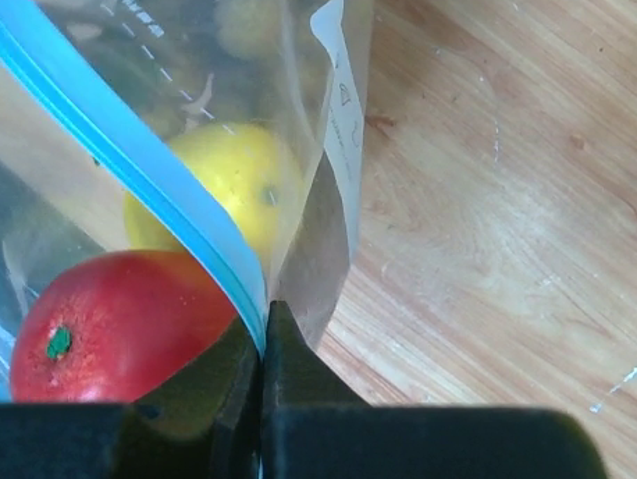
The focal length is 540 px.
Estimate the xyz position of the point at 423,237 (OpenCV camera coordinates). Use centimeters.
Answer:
(6.6, -0.1, 34.6)

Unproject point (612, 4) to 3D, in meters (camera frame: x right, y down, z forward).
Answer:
(0.154, -0.123, 0.289)

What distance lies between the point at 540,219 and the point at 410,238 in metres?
0.077

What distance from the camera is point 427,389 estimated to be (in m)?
0.371

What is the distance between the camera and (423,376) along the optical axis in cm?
37.0

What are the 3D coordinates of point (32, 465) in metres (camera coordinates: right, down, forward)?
(-0.017, 0.013, 0.030)

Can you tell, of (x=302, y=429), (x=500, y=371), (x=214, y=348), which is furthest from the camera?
(x=500, y=371)

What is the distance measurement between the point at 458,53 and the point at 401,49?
33mm

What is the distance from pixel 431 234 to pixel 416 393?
11.3 centimetres

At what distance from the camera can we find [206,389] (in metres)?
0.085

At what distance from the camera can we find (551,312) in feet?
1.107

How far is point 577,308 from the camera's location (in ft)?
1.091

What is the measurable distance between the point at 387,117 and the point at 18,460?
12.63 inches

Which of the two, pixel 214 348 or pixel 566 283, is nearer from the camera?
pixel 214 348

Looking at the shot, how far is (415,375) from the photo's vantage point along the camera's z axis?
1.217ft

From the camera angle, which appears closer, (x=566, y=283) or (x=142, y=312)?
(x=142, y=312)

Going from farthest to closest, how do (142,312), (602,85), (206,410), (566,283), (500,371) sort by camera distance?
1. (500,371)
2. (566,283)
3. (602,85)
4. (142,312)
5. (206,410)

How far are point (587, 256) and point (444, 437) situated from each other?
0.327 meters

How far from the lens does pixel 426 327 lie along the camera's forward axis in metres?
0.361

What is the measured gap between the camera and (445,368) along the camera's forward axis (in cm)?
36.4

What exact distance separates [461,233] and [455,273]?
0.026 m

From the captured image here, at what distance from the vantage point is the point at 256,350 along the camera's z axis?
10.8cm

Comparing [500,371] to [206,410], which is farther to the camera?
[500,371]
